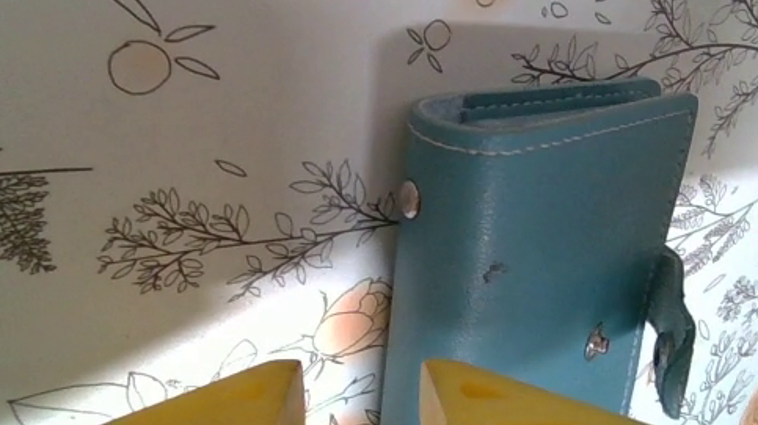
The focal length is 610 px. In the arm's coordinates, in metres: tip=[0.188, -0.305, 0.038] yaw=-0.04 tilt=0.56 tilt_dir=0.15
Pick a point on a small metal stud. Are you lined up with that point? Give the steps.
Small metal stud: at (407, 193)
Going straight down, the gripper lands at: (292, 309)
Offset right in the picture ≈ 0.017 m
Offset up in the picture ≈ 0.023 m
Picture right, in the arm's axes = (cos(yaw), sin(yaw)) = (cos(-0.04), sin(-0.04)) = (0.999, -0.040)
Picture up, in the arm's axes = (-sin(yaw), cos(yaw)) = (0.040, 0.999)
Move = offset right × picture right + offset up × picture up = 0.017 × (0.999, -0.040) + 0.023 × (0.040, 0.999) = (0.018, 0.022) m
New position = tip + move = (0.188, -0.305) + (0.018, 0.022) = (0.206, -0.283) m
Length of the move = √(0.018² + 0.022²) = 0.028 m
Lined up (within 0.02 m)? 0.028 ≥ 0.02, so no
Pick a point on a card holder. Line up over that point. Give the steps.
Card holder: at (537, 267)
Going straight down, the gripper lands at: (292, 309)
Offset right in the picture ≈ 0.037 m
Offset up in the picture ≈ 0.009 m
Picture right, in the arm's axes = (cos(yaw), sin(yaw)) = (cos(-0.04), sin(-0.04)) = (0.999, -0.040)
Picture up, in the arm's axes = (-sin(yaw), cos(yaw)) = (0.040, 0.999)
Move = offset right × picture right + offset up × picture up = 0.037 × (0.999, -0.040) + 0.009 × (0.040, 0.999) = (0.037, 0.008) m
New position = tip + move = (0.188, -0.305) + (0.037, 0.008) = (0.225, -0.297) m
Length of the move = √(0.037² + 0.008²) = 0.038 m
Lined up already (within 0.02 m)? 0.038 ≥ 0.02, so no
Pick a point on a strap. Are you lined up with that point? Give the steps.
Strap: at (669, 317)
Going straight down, the gripper lands at: (292, 309)
Offset right in the picture ≈ 0.078 m
Offset up in the picture ≈ -0.016 m
Picture right, in the arm's axes = (cos(yaw), sin(yaw)) = (cos(-0.04), sin(-0.04)) = (0.999, -0.040)
Picture up, in the arm's axes = (-sin(yaw), cos(yaw)) = (0.040, 0.999)
Move = offset right × picture right + offset up × picture up = 0.078 × (0.999, -0.040) + (-0.016) × (0.040, 0.999) = (0.077, -0.019) m
New position = tip + move = (0.188, -0.305) + (0.077, -0.019) = (0.265, -0.324) m
Length of the move = √(0.077² + (-0.019)²) = 0.079 m
Lined up (within 0.02 m)? 0.079 ≥ 0.02, so no
